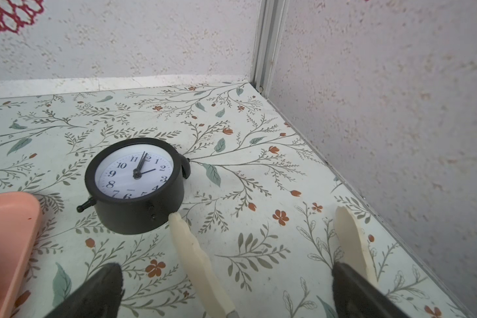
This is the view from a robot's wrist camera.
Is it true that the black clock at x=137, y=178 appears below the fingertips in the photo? no
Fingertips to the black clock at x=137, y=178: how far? 151 mm
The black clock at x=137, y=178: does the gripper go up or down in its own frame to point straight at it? down
